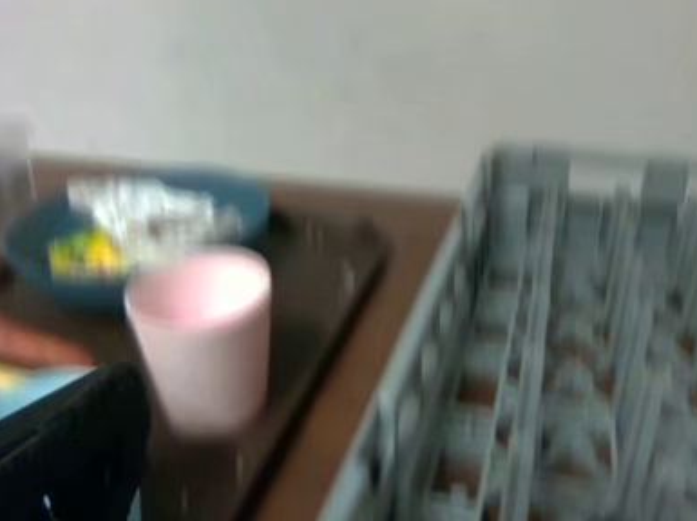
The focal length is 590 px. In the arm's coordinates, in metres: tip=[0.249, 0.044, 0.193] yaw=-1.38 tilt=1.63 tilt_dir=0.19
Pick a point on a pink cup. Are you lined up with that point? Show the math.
Pink cup: pixel (200, 335)
Where the gripper would land if lowered vertically: below the picture
Gap right in the picture ≈ -0.114 m
Gap up in the picture ≈ 0.171 m
Picture right, in the arm's axes = (cos(yaw), sin(yaw)) = (cos(-1.38), sin(-1.38)) = (0.190, -0.982)
Picture up, in the arm's axes = (-sin(yaw), cos(yaw)) = (0.982, 0.190)
Move = gap right · picture right + gap up · picture up = -0.114 · (0.190, -0.982) + 0.171 · (0.982, 0.190) = (0.146, 0.144) m
New position = tip + move = (0.249, 0.044) + (0.146, 0.144) = (0.395, 0.188) m
Length of the move = √(0.146² + 0.144²) = 0.205 m
Lined up (within 0.02 m)? 0.205 ≥ 0.02, so no
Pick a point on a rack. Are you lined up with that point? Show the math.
Rack: pixel (668, 342)
Where the gripper would land if lowered vertically: below the picture
Gap right in the picture ≈ 0.157 m
Gap up in the picture ≈ 0.251 m
Picture right, in the arm's axes = (cos(yaw), sin(yaw)) = (cos(-1.38), sin(-1.38)) = (0.190, -0.982)
Picture up, in the arm's axes = (-sin(yaw), cos(yaw)) = (0.982, 0.190)
Move = gap right · picture right + gap up · picture up = 0.157 · (0.190, -0.982) + 0.251 · (0.982, 0.190) = (0.276, -0.106) m
New position = tip + move = (0.249, 0.044) + (0.276, -0.106) = (0.525, -0.062) m
Length of the move = √(0.276² + (-0.106)²) = 0.296 m
Lined up (within 0.02 m)? 0.296 ≥ 0.02, so no
